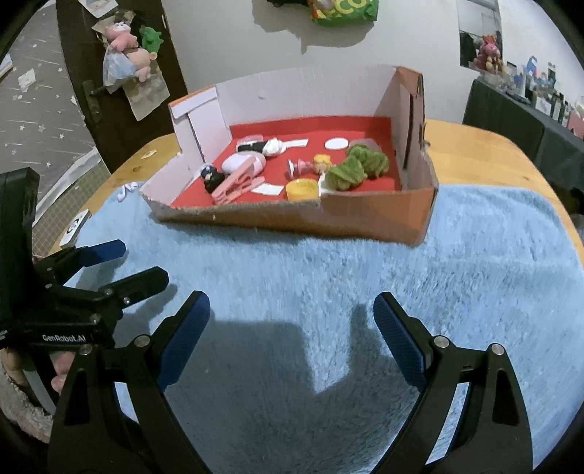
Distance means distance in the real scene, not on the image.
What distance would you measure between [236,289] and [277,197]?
101 millimetres

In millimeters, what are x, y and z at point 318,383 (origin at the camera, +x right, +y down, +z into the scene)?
(16, 85, 106)

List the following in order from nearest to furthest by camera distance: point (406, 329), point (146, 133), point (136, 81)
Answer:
point (406, 329)
point (136, 81)
point (146, 133)

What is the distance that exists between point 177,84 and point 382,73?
1.566 metres

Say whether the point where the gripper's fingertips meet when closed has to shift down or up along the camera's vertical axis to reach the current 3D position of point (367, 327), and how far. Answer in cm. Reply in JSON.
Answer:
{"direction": "down", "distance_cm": 2.2}

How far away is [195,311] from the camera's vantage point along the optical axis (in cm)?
9.4

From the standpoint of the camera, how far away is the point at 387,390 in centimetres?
9.4

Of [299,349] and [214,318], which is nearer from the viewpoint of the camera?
[299,349]

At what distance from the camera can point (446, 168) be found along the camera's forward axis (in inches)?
8.96

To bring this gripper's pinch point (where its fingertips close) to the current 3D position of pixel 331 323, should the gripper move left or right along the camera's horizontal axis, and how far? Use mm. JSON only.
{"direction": "right", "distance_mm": 25}

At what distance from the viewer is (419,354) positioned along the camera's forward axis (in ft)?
0.198

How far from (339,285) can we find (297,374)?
65 millimetres

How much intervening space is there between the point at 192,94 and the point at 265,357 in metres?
0.321

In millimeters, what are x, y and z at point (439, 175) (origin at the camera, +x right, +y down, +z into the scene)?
(178, -69, 220)

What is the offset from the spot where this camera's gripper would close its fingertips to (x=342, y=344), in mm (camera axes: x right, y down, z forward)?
(30, 30, -10)

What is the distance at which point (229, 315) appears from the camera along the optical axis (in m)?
0.146

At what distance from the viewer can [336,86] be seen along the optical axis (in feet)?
0.849

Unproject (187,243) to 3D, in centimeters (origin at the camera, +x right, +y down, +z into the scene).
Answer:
(-10.1, 1.0, 20.6)

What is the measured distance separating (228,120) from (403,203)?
318 mm

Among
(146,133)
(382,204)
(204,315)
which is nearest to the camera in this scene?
(204,315)

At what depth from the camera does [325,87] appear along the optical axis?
266 millimetres

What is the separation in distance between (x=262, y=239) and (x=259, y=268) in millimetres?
28

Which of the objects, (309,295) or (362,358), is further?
(309,295)

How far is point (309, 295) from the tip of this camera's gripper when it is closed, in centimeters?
2.2

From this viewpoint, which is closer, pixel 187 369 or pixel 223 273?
pixel 187 369

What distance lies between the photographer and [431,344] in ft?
0.209

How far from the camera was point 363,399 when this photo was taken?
0.094 metres
